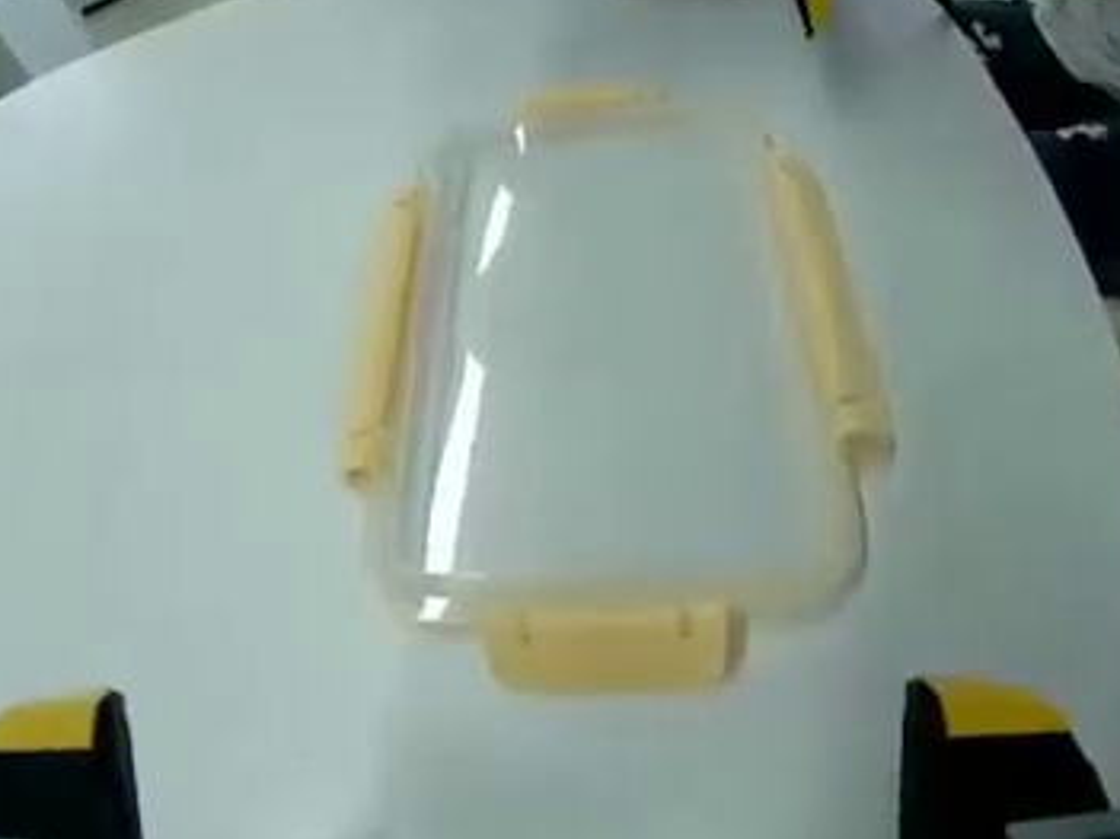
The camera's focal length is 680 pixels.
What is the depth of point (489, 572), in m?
0.184
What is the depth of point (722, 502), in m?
0.180
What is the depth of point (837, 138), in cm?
24.1
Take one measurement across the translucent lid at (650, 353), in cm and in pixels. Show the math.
Real size ≈ 13.4 cm
Endpoints: (402, 363), (810, 347)
Size in pixels = √((810 - 402)² + (363 - 347)²) = 408 px
